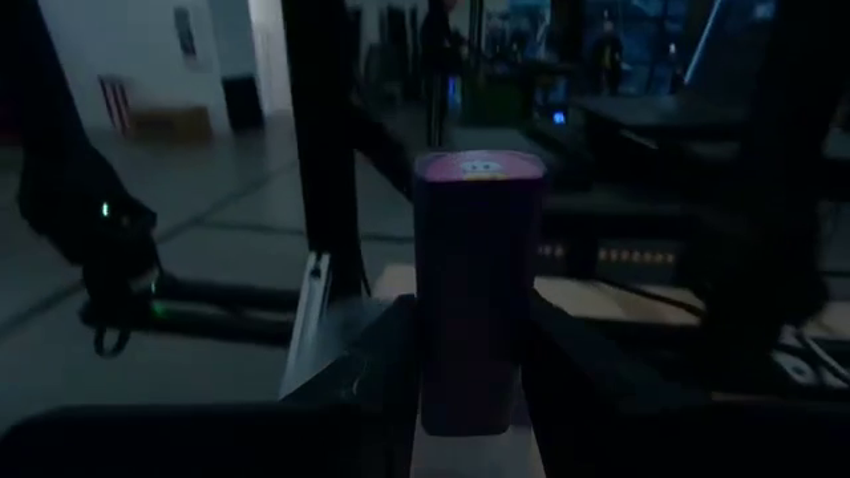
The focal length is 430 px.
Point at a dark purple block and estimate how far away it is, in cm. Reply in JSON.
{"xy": [480, 187], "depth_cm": 8.0}
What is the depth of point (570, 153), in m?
0.79
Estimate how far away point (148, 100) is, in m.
4.59
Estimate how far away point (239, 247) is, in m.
2.47
